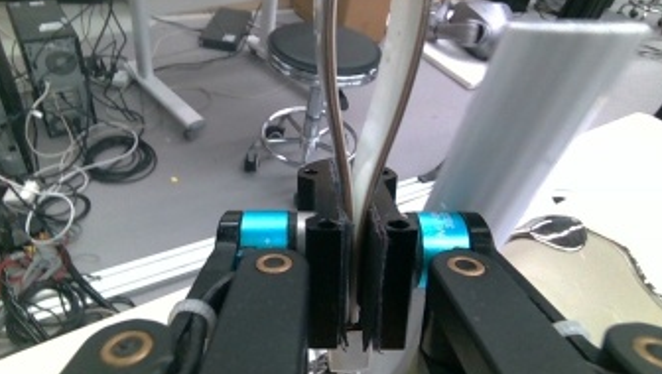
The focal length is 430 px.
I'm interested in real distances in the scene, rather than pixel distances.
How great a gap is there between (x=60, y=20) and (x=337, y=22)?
4.280 ft

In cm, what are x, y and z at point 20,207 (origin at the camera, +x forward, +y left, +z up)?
(109.0, 83.5, -5.6)

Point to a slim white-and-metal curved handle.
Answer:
(400, 89)

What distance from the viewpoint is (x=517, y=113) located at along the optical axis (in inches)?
3.01

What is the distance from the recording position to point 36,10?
128.9cm

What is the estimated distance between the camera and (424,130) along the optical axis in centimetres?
178.9

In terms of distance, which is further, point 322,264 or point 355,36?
point 355,36

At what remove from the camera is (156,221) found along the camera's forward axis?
1173mm

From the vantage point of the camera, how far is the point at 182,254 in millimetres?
1103

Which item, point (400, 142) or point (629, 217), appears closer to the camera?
point (629, 217)

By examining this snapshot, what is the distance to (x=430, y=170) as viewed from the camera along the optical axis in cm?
160.0

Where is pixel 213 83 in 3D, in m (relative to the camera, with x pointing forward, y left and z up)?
(1.772, 0.498, 0.438)

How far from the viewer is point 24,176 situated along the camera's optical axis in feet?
3.850

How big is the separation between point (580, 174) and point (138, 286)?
36.84 inches

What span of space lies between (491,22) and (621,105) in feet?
2.635

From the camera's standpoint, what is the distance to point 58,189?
3.842ft

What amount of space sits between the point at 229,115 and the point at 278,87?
0.308m

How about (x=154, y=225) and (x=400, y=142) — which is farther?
(x=400, y=142)
